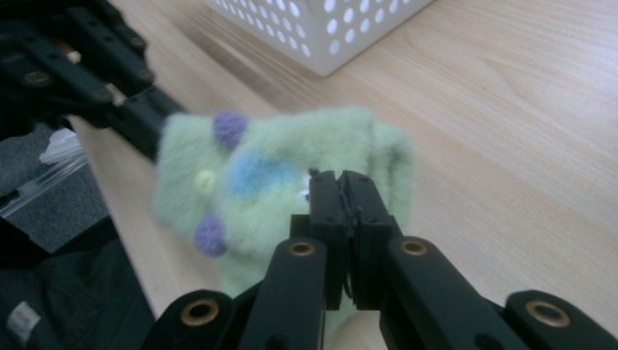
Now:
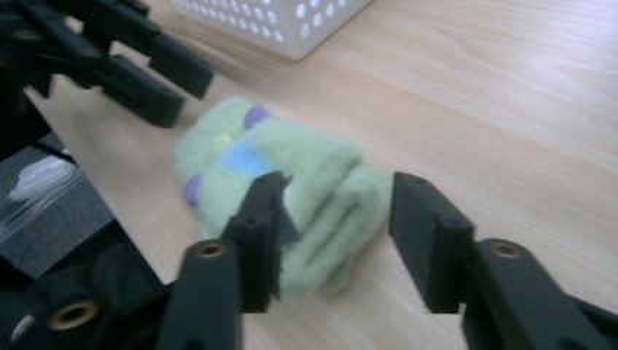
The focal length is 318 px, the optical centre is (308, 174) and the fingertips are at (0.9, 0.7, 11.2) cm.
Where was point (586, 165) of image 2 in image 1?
out of view
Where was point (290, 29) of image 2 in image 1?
[319, 45]
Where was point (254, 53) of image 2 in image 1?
[279, 62]
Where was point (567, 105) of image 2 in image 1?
out of view
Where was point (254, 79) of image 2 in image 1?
[275, 92]
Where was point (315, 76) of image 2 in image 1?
[340, 97]
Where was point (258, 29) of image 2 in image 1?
[285, 40]
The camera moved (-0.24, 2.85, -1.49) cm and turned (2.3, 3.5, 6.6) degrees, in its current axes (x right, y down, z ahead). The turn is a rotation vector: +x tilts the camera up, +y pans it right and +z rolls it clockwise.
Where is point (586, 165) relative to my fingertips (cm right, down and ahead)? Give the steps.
Match in image 1: out of view, so can't triangulate
Estimated depth ≈ 15.8 cm
Right of the camera ≈ 14.0 cm
Down from the camera ≈ -0.5 cm
From the fingertips = (right, down, depth) − fingertips = (14.0, -0.5, 15.8) − (0.9, 0.7, 11.2) = (13.1, -1.2, 4.6) cm
Between the fingers? no
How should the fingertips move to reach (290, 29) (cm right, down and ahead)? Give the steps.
Match in image 1: (319, 45)
Lens distortion: small
Corrected for the turn = (319, 45) rotated by (-2.3, -3.5, -6.6) degrees = (286, 60)
Disparity in y = 60 − 29 = 31 px
Pixels from centre = 60 − 174 = -114 px
Depth = (focal length × move down − pixels from centre × move ahead) ÷ disparity = (318 × 2.85 − (-114) × (-1.49)) ÷ 31 = (906.3 − 169.86) ÷ 31 = 736.44 ÷ 31 = 23.8 cm
Right of the camera = (x − centre x) × depth ÷ focal length = (290 − 308) × 23.8 ÷ 318 = -1.3 cm
Down from the camera = (y − centre y) × depth ÷ focal length = (29 − 174) × 23.8 ÷ 318 = -10.9 cm
From the fingertips = (right, down, depth) − fingertips = (-1.3, -10.9, 23.8) − (0.9, 0.7, 11.2) = (-2.2, -11.6, 12.6) cm
Between the fingers? no
